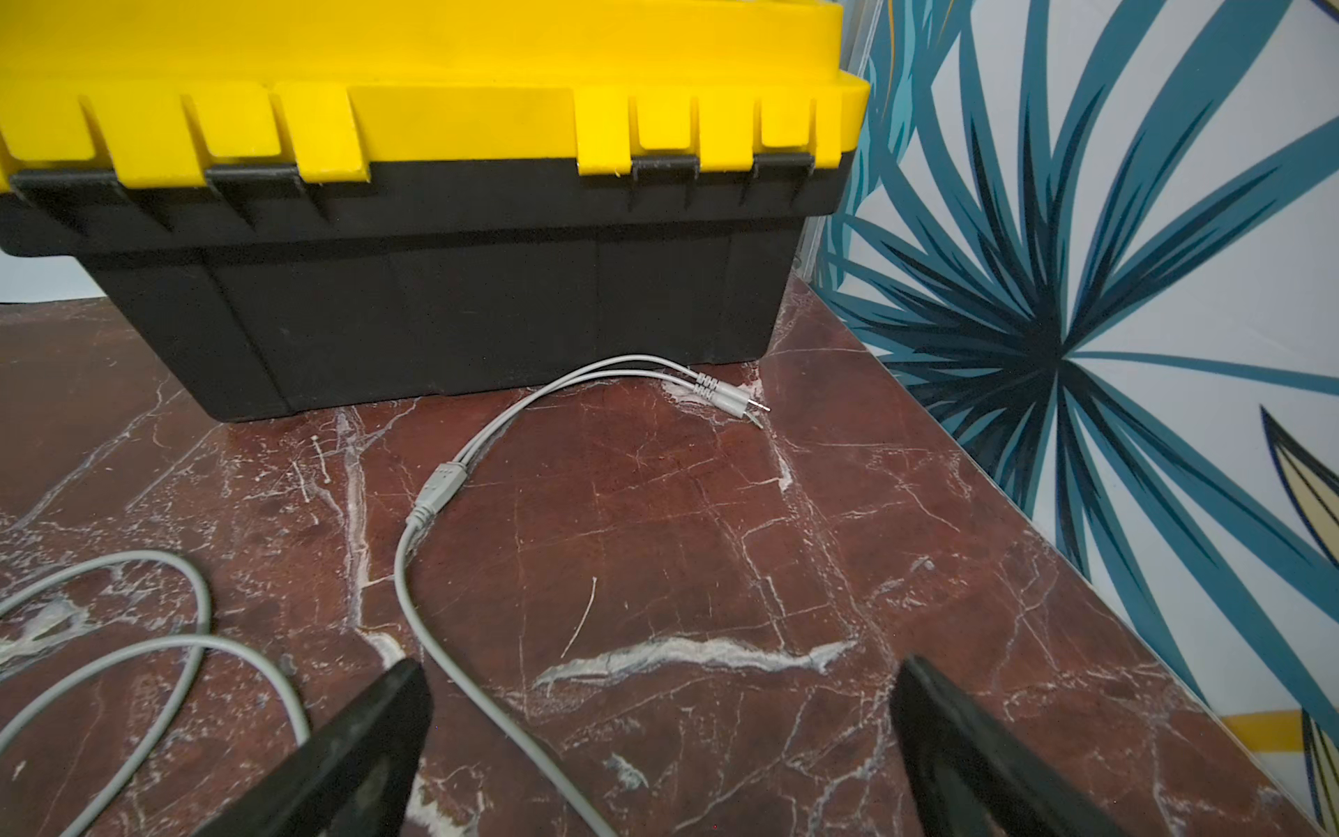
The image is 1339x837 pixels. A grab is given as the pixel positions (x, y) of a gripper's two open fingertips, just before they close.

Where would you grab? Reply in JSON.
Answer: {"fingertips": [[218, 699], [280, 623]]}

